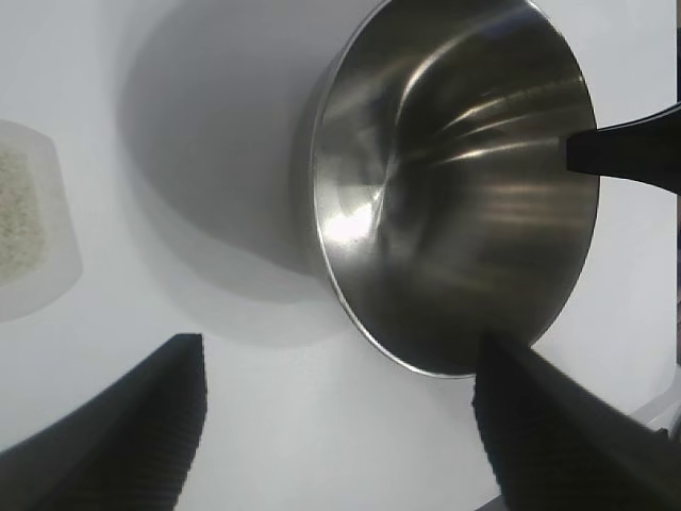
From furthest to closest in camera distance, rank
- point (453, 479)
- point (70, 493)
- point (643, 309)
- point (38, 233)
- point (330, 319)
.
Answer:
point (643, 309)
point (453, 479)
point (330, 319)
point (38, 233)
point (70, 493)

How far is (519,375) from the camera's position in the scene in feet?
0.33

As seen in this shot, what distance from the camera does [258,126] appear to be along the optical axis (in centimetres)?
31.4

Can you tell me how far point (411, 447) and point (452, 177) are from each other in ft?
0.74

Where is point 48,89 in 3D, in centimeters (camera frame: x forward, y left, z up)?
(25.6, 14.1, 7.3)

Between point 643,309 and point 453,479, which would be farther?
point 643,309

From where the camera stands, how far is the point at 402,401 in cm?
42.7

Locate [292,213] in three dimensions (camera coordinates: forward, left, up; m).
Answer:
(0.337, 0.037, 0.020)

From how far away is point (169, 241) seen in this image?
0.985 feet

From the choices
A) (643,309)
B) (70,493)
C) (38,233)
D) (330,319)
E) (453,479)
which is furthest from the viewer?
(643,309)

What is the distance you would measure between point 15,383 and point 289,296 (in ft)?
0.50

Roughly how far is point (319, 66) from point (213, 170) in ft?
0.30

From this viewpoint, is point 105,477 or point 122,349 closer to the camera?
point 105,477

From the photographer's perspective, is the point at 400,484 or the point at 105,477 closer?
the point at 105,477

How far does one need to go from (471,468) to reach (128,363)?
1.065 ft

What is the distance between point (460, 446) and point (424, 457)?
41 mm

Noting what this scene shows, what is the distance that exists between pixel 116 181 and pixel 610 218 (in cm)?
48.4

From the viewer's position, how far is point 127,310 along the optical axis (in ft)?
0.98

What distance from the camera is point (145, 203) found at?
0.29 metres

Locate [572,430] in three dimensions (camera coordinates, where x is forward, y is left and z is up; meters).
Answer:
(0.081, -0.032, -0.027)

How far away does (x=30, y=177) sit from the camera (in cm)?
25.7

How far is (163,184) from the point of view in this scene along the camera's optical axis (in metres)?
0.29

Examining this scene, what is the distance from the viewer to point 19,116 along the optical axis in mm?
255
